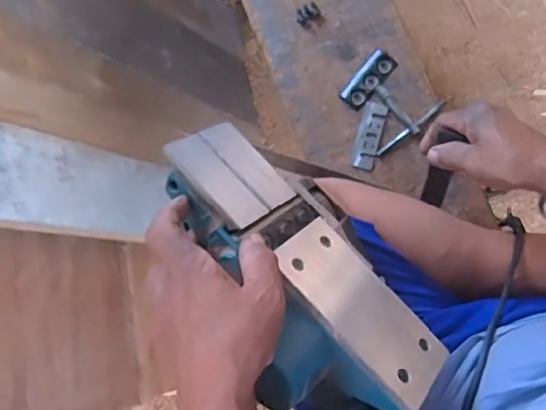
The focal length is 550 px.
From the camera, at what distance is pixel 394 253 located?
0.53 m

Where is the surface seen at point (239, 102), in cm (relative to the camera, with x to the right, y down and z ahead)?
(-6.6, -21.7, 117.5)

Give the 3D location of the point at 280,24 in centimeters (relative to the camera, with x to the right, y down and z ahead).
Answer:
(1.2, -23.3, 70.4)

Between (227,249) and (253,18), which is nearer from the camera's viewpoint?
(227,249)

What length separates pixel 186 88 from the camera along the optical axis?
1.02 meters

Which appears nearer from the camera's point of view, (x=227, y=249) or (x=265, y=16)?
(x=227, y=249)

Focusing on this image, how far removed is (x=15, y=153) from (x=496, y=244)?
1.797 ft

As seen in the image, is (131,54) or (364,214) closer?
(364,214)

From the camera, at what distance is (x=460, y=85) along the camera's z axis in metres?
1.27

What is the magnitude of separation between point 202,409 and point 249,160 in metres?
0.20

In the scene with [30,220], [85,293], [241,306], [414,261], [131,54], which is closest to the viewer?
[241,306]

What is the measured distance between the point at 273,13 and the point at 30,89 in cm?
31.8

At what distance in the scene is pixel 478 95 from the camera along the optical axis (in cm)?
124.8

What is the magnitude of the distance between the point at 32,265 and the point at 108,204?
115 millimetres

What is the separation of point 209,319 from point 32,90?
49.3cm

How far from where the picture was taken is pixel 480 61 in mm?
1250

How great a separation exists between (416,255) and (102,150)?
468mm

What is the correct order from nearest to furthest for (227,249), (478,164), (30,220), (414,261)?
(227,249) < (478,164) < (414,261) < (30,220)

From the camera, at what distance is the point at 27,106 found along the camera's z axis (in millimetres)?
718

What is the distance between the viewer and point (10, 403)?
2.147 ft

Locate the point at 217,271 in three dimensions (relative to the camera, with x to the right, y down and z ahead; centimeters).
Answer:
(-3.6, 4.5, 39.3)

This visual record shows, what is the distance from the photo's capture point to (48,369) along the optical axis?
703 mm

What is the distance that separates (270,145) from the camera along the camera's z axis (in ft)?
3.86
